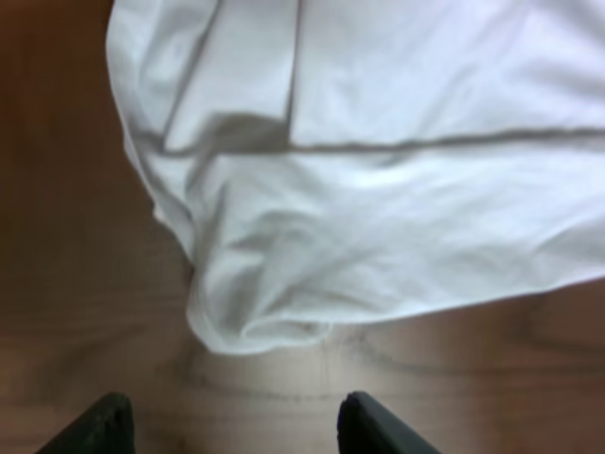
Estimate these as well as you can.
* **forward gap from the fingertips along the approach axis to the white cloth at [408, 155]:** 17.0 centimeters
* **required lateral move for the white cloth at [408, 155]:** Right
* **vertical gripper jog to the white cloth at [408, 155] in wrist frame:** 1.3 centimeters up
